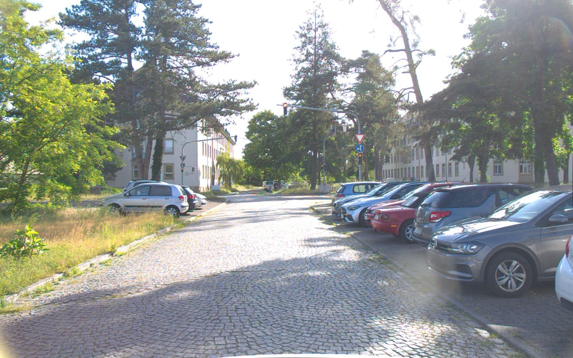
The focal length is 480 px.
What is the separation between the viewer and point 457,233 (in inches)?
278

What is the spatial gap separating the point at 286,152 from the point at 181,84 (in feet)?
93.8

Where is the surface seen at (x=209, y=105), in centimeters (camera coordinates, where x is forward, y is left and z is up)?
(3741, 635, 526)

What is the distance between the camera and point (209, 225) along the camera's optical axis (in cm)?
1823

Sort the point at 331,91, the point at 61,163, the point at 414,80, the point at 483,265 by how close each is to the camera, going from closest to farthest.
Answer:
the point at 483,265, the point at 61,163, the point at 414,80, the point at 331,91

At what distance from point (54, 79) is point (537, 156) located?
31095mm

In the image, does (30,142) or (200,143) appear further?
(200,143)

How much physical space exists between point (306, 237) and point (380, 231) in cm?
213

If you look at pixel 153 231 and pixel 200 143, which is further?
pixel 200 143

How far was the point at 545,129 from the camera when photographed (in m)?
22.8

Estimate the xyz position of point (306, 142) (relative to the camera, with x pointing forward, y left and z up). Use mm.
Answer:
(63888, -2072, 4276)

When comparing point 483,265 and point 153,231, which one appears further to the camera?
point 153,231

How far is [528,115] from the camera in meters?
21.7

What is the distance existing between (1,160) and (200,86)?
2227cm

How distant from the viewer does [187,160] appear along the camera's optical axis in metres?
69.7

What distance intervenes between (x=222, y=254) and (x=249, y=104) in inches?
1218

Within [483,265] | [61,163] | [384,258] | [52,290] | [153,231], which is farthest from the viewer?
[61,163]

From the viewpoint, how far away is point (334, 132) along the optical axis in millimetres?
58450

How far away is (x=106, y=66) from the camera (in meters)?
37.3

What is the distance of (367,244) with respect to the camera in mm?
12243

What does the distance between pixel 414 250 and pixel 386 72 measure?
1157 inches

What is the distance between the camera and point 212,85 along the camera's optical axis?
43.0 meters

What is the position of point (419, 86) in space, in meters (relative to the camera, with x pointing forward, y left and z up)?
(40.44, -10.73, 7.13)
